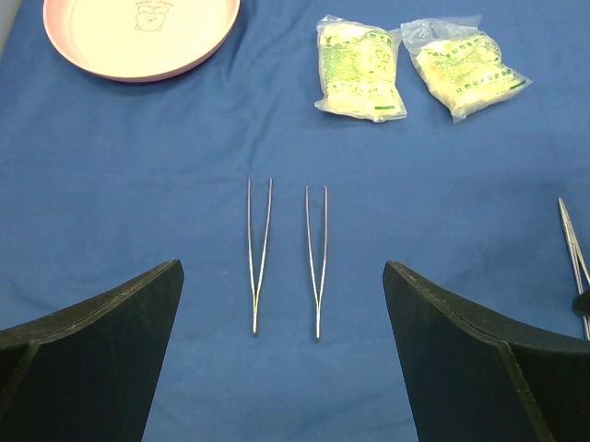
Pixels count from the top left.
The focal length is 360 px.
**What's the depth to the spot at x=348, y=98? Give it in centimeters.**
33.3 cm

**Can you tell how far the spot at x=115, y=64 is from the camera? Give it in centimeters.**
37.6 cm

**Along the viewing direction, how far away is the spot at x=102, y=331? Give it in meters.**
0.089 m

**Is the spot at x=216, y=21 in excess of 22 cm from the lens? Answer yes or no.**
yes

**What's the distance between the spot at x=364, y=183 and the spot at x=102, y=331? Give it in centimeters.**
27.3 cm

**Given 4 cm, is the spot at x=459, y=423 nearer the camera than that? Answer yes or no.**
no

